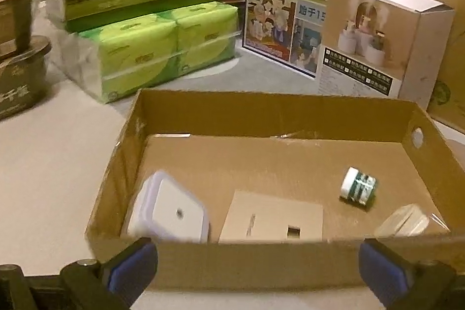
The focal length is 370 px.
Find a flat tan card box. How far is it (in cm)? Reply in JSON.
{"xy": [271, 223], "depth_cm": 32.9}
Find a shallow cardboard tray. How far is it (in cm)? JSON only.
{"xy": [268, 103], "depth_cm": 41.8}
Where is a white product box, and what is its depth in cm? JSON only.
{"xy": [381, 39], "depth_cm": 41.1}
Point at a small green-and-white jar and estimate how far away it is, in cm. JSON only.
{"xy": [358, 186], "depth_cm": 35.5}
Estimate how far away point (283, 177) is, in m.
0.40
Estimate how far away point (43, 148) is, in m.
0.40
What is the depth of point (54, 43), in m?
0.54
